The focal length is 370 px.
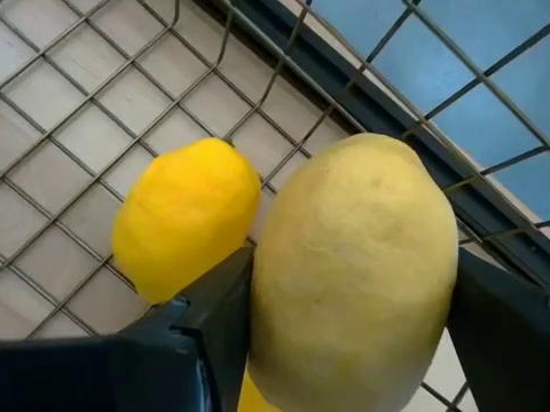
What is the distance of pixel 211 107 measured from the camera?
0.624 feet

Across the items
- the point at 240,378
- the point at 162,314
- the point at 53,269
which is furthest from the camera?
the point at 53,269

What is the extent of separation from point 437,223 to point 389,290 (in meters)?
0.020

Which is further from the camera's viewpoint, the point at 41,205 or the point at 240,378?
the point at 41,205

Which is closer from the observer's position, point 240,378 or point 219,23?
point 240,378

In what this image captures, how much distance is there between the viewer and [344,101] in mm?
181

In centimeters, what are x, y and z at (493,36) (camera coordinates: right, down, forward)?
(13.2, -10.3, 21.4)

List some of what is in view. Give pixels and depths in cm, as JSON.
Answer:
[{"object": "pale yellow lemon", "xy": [354, 269], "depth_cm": 8.0}, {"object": "brighter yellow lemon", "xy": [185, 215], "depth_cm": 13.9}]

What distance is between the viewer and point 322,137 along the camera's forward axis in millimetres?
195

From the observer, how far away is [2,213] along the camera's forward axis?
0.574 feet

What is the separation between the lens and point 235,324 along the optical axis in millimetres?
86

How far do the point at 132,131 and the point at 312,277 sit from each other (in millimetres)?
137

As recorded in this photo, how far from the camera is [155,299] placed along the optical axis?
152 mm

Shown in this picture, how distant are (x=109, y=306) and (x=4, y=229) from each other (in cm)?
5.6

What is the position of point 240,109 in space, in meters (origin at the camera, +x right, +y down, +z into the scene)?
(-0.017, -0.049, 0.192)

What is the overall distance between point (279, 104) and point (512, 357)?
0.156 meters

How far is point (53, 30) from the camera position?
184 mm

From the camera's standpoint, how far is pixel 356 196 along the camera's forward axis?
8.3cm
